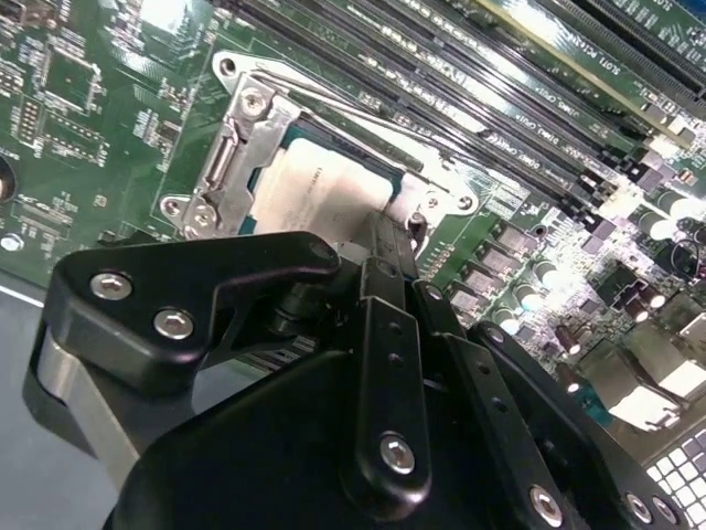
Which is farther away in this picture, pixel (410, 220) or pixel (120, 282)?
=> pixel (410, 220)
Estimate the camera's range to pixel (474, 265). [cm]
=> 17
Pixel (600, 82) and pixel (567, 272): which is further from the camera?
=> pixel (567, 272)
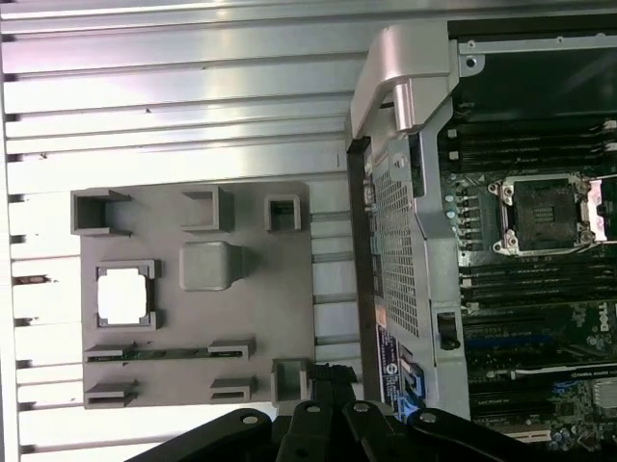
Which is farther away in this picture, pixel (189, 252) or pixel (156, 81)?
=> pixel (156, 81)
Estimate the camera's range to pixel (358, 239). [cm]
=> 35
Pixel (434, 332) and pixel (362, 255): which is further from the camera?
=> pixel (362, 255)
